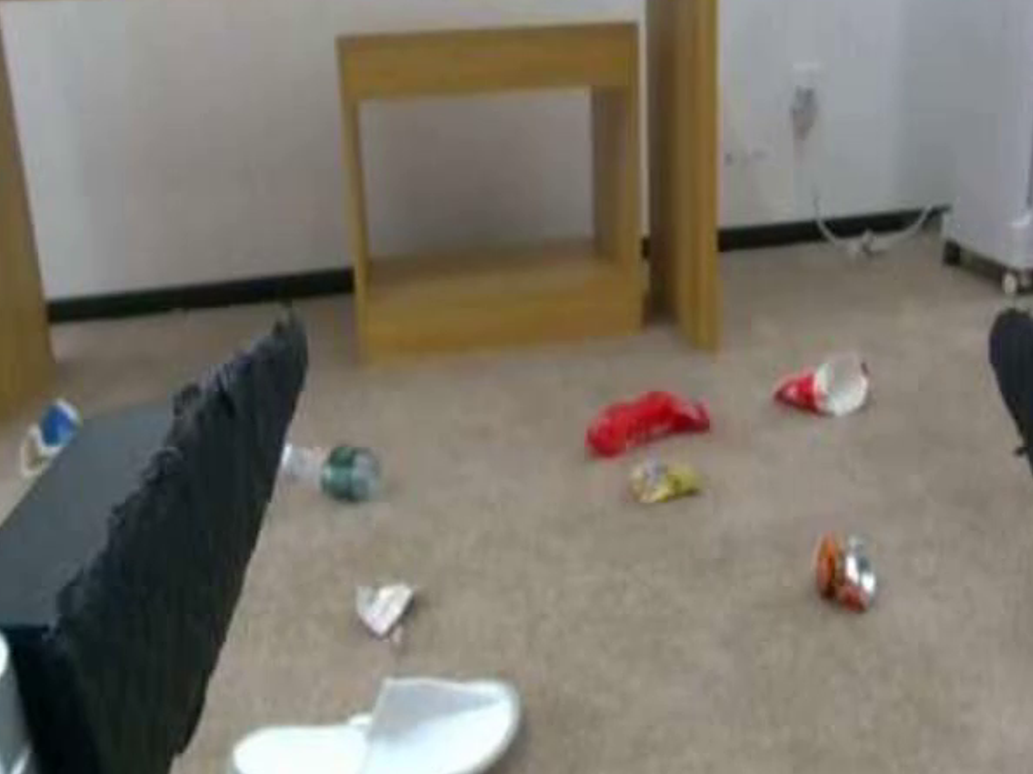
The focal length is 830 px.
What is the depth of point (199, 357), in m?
1.761
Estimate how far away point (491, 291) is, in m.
1.760
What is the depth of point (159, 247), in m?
1.998
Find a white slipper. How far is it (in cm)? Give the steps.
Pixel: (430, 734)
Edge pixels: (228, 765), (519, 724)
Span in pixels = √((519 - 228)² + (765 - 724)²) = 294 px
Actual span ≈ 26.5 cm
Depth = focal length × actual span / span in pixels = 830 × 26.5 / 294 = 74.8 cm
